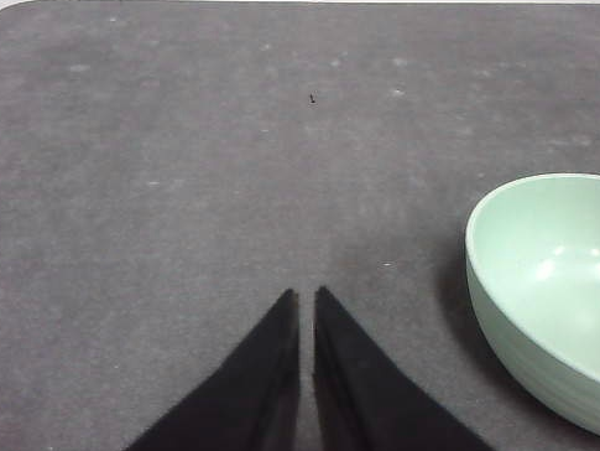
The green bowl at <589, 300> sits 218 millimetres from the gripper's fingertips.
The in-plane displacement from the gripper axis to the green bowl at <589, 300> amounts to 141 millimetres to the right and 90 millimetres down.
